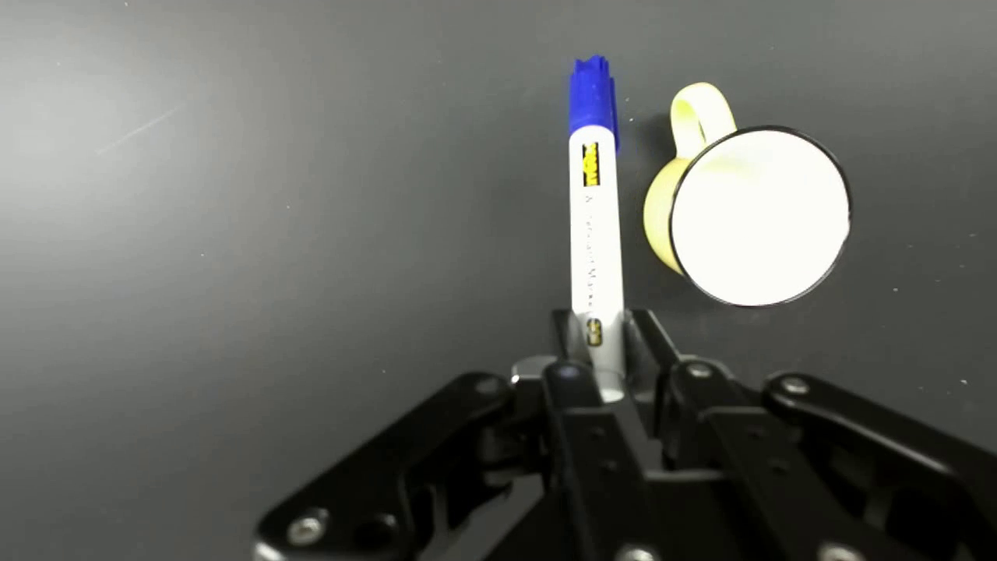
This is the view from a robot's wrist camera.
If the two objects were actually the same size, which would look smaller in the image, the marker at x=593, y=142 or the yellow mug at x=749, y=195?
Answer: the yellow mug
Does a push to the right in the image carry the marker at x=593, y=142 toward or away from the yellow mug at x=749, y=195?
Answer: toward
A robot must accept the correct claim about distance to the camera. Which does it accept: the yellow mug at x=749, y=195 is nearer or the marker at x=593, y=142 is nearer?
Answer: the marker is nearer
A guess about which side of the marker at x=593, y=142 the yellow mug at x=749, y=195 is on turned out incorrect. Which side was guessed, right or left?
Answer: left
